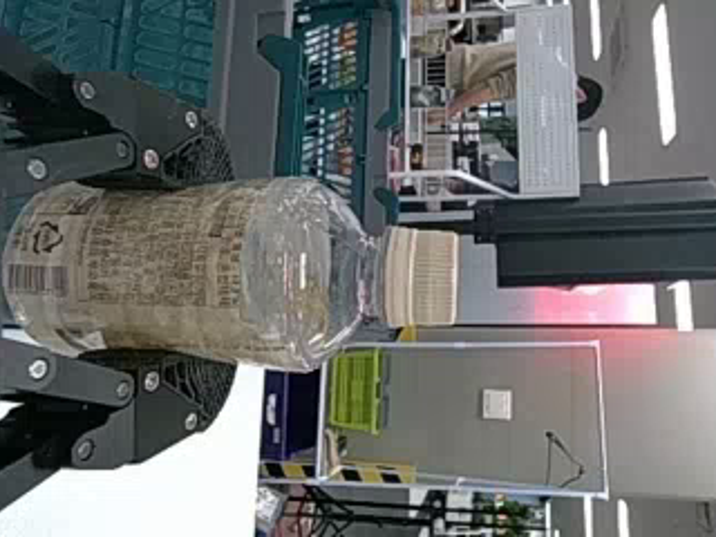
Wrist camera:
depth of the surface at (316, 468):
1.93 m
the surface at (428, 410) camera range:
2.20 m
the surface at (594, 312) distance from the surface at (694, 475):
0.77 m
the surface at (694, 475) camera depth:
1.84 m
